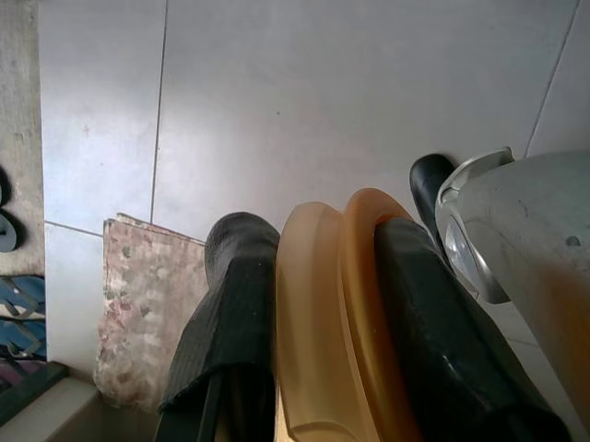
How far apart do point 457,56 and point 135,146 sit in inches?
21.57

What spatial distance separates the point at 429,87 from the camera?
0.545m

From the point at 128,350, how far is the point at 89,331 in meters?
0.097

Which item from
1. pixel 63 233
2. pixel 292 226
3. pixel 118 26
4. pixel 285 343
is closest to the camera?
pixel 285 343

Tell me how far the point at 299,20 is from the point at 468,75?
0.263 metres

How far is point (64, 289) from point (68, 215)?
169 mm

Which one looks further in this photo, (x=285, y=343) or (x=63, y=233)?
(x=63, y=233)

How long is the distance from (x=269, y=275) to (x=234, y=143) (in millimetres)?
583

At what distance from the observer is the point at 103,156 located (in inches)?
26.84

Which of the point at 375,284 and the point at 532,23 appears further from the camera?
the point at 532,23

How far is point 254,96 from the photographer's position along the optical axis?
1.966 ft

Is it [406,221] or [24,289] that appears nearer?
[406,221]

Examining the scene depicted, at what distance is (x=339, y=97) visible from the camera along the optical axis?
573mm

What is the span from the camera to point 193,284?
70.5cm

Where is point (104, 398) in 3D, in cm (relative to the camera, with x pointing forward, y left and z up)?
(81.3, 43.0, -39.3)

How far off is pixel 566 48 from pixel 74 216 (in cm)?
87.0

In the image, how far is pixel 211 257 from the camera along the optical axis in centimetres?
10.0

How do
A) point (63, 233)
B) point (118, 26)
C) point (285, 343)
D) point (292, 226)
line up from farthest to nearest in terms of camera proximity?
point (63, 233) → point (118, 26) → point (292, 226) → point (285, 343)

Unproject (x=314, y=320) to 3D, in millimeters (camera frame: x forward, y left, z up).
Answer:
(67, -3, -18)

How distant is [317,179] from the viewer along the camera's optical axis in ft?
2.010

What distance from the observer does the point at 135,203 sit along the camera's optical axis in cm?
69.4

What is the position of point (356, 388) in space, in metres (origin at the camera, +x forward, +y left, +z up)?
(0.062, -0.010, -0.028)

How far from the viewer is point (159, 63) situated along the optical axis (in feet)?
2.022
